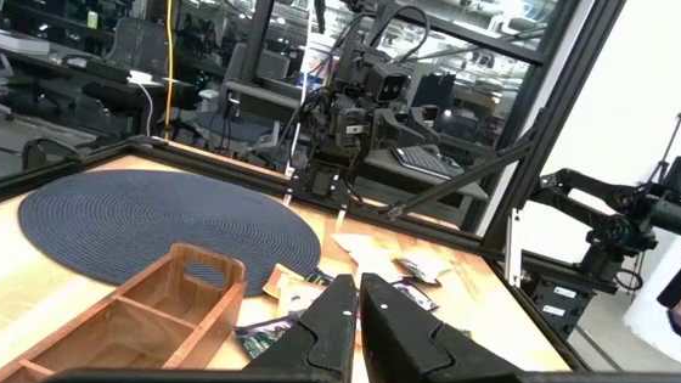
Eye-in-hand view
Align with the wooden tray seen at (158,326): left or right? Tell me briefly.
Left, no doubt.
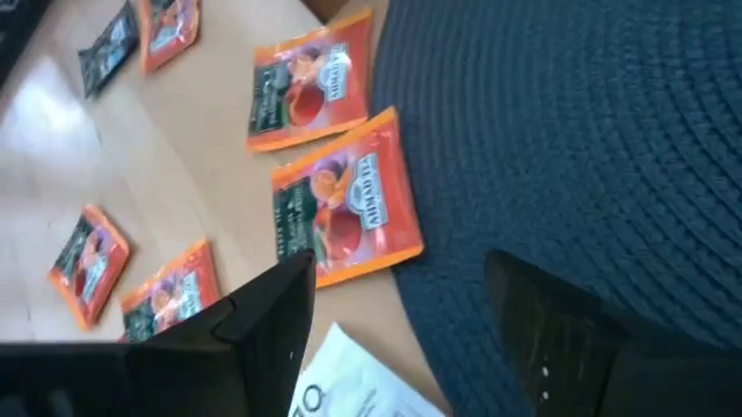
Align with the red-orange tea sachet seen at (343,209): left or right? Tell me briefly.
Left, no doubt.
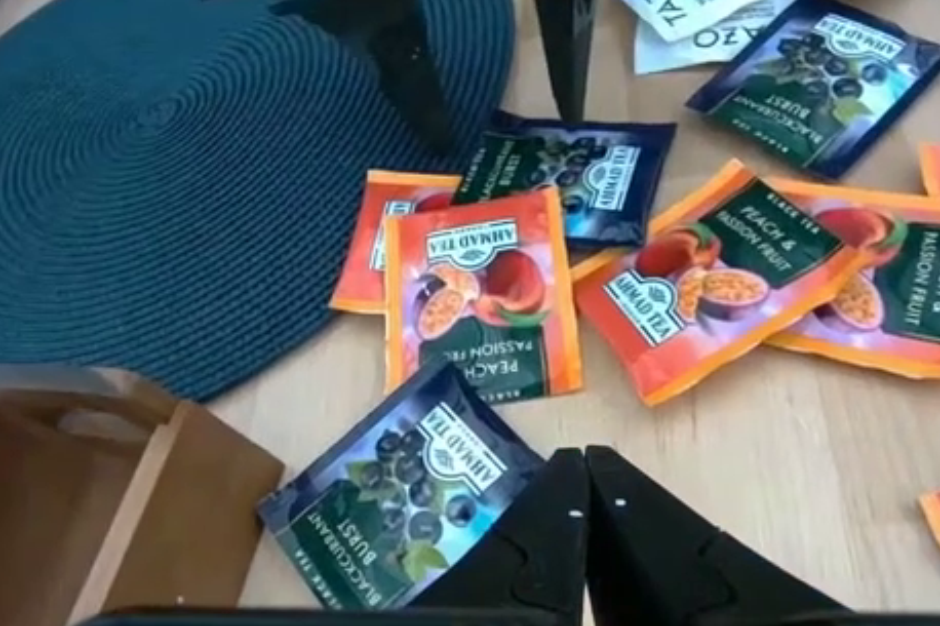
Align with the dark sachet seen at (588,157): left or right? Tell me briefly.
Right, no doubt.
